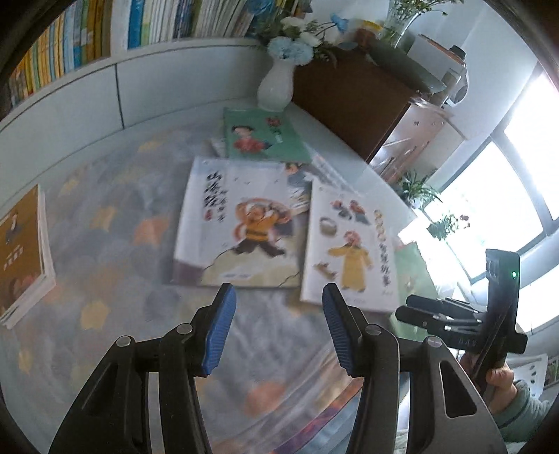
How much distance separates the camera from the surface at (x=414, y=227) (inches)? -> 17.3 in
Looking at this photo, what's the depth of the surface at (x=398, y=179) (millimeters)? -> 1460 mm
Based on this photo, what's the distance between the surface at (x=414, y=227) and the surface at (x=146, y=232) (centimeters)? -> 54.0 cm
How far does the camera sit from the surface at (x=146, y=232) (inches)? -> 10.2 in
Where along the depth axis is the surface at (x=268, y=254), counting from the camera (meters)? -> 0.291 m
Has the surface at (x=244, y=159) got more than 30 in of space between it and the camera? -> nope
